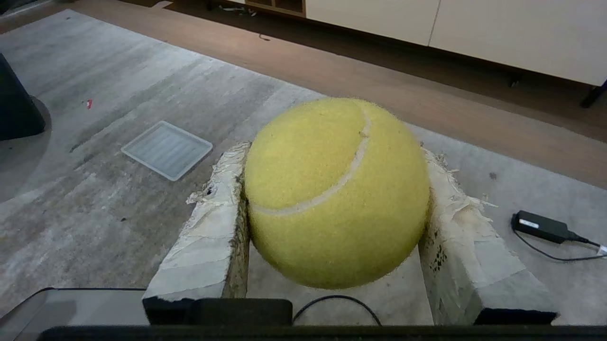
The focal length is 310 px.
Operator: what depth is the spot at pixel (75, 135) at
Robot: 44.3 inches
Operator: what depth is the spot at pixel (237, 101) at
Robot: 48.1 inches
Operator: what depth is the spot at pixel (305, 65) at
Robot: 54.8 inches
